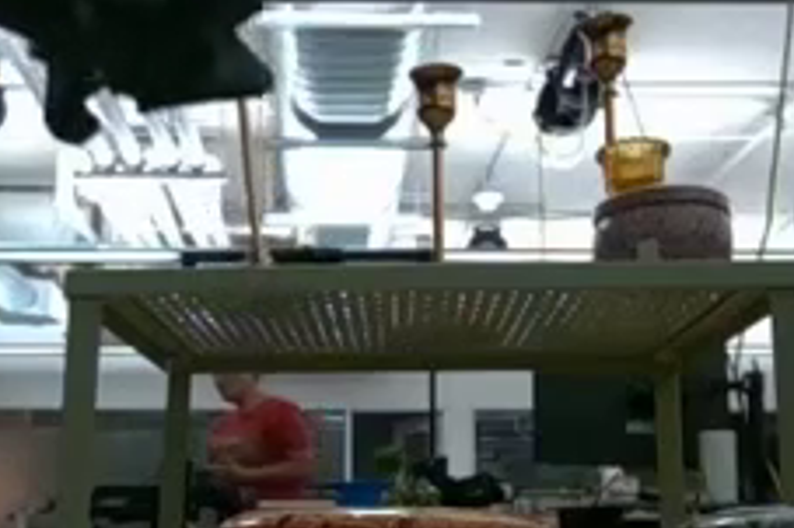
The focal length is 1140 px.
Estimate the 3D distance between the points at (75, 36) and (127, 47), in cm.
2.9
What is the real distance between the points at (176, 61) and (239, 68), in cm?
3.7
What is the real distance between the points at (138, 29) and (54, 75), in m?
0.100
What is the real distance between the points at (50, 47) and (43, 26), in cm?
1.9
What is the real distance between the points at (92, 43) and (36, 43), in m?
0.030
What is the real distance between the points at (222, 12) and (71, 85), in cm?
13.2
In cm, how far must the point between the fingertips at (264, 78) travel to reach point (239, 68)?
3.8
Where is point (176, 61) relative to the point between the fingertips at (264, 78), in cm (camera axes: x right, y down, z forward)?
-4.9, 0.0, -3.4
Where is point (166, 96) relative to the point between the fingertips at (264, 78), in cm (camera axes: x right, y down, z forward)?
-5.4, 2.2, -4.0
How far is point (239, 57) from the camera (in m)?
0.657
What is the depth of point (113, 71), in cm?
62.4
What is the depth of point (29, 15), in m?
0.572
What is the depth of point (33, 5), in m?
0.568
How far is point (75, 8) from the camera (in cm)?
57.3
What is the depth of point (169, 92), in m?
0.649
